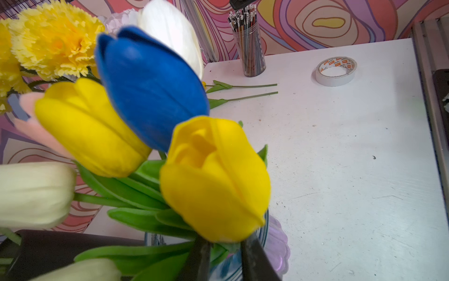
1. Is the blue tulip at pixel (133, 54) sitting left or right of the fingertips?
left
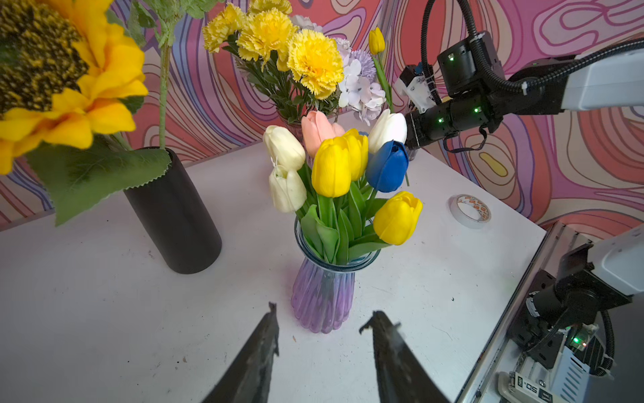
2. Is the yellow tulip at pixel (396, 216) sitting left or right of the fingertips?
right
